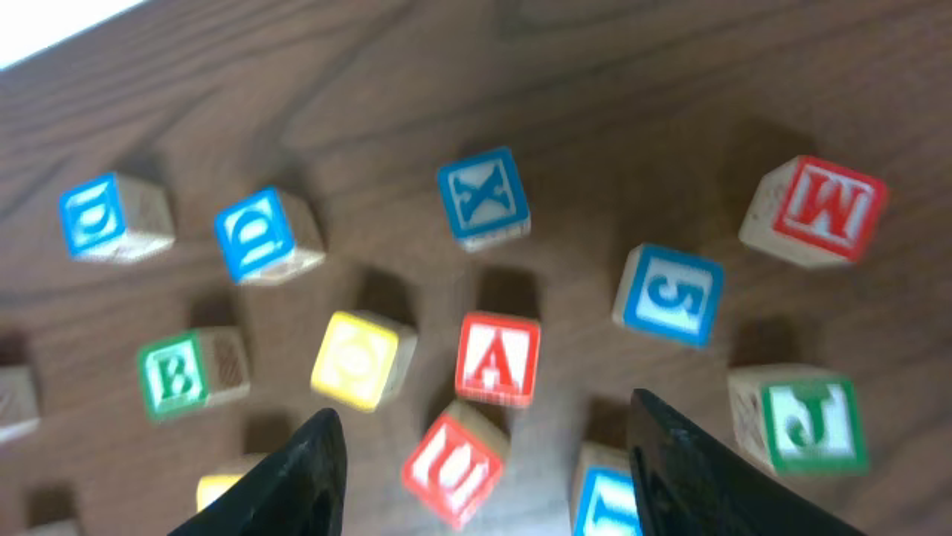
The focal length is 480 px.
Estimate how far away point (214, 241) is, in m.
0.238
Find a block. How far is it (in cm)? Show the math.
Position in the image: (499, 358)
Edges: (491, 402), (503, 316)
Span in pixels = sqrt((503 - 491)^2 + (402 - 316)^2) = 87 px
Actual span ≈ 3.2 cm
Distance from the camera = focal length * actual span / span in pixels = 480 * 3.2 / 87 = 17.7 cm
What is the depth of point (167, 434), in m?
0.233
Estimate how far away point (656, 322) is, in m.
0.173
